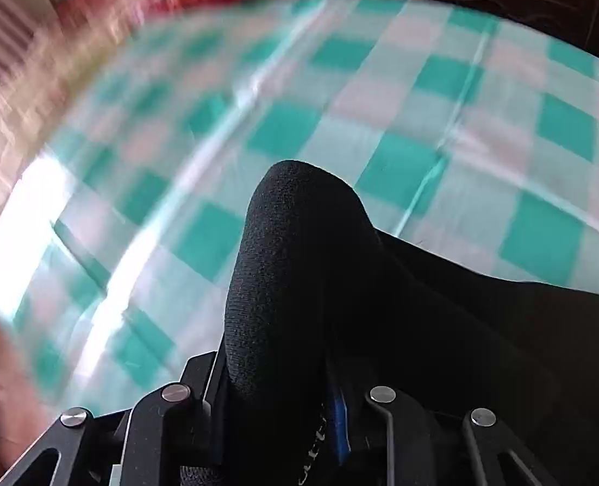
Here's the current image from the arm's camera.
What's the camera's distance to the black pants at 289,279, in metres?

0.100 m

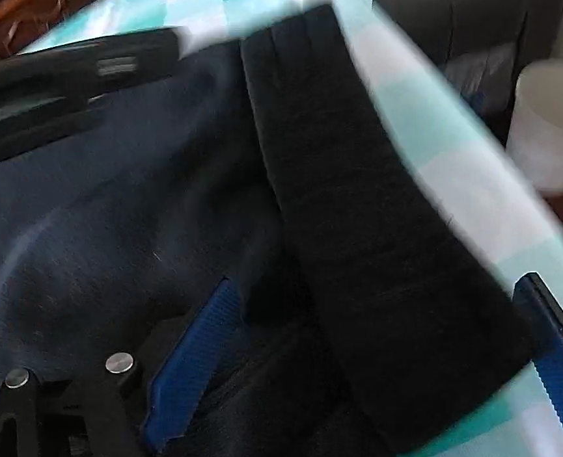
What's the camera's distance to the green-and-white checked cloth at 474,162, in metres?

0.181 m

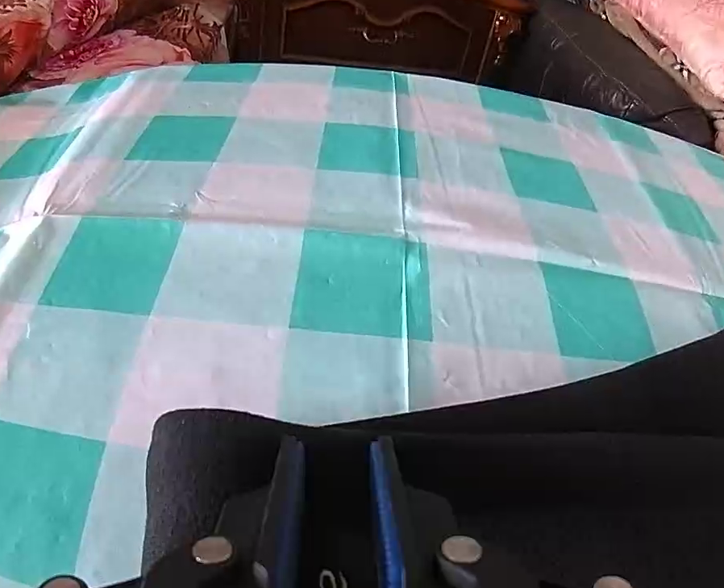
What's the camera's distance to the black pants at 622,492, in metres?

0.115 m

